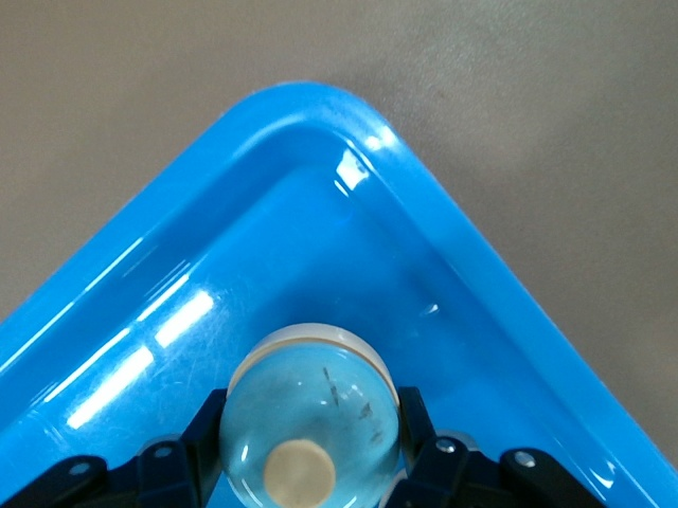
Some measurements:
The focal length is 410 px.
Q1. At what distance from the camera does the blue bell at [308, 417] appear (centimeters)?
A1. 12 cm

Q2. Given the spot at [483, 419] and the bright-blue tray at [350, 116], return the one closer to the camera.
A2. the bright-blue tray at [350, 116]

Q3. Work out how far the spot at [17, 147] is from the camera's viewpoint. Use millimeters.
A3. 165 mm

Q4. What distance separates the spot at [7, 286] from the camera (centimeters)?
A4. 17 cm

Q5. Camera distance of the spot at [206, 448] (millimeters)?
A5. 123 mm

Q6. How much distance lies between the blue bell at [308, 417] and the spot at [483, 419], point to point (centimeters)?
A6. 9 cm

